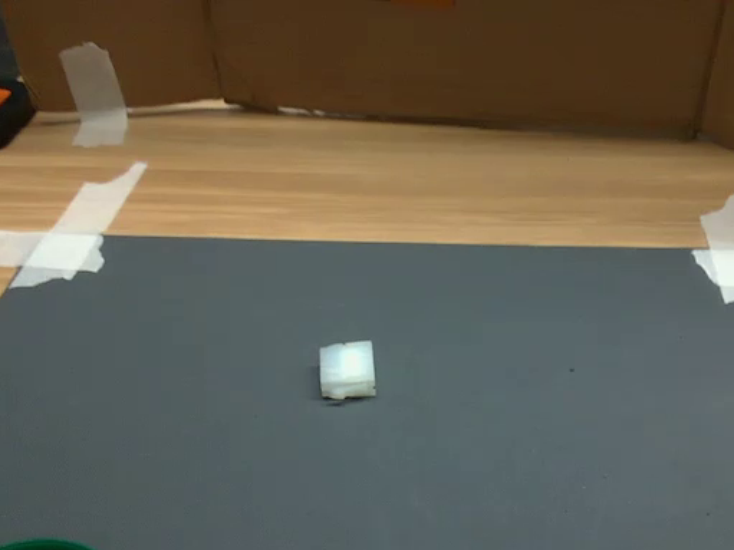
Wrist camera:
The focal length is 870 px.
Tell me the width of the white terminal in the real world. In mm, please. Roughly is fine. 24 mm
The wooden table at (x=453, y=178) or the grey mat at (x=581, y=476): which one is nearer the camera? the grey mat
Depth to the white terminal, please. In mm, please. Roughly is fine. 391 mm
